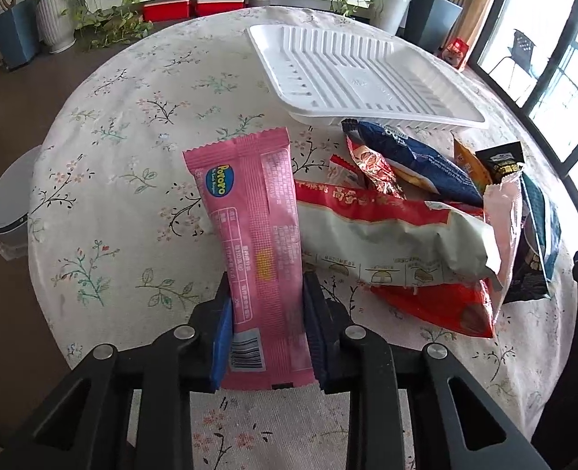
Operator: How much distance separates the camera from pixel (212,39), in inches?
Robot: About 10.2 inches
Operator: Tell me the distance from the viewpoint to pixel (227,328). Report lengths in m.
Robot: About 0.086 metres
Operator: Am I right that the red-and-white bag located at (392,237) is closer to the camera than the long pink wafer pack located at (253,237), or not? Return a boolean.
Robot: False
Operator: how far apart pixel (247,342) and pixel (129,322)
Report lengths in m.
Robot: About 0.060 metres
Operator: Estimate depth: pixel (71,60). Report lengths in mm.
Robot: About 1014 millimetres
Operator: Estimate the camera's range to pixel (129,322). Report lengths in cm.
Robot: About 10.9 centimetres
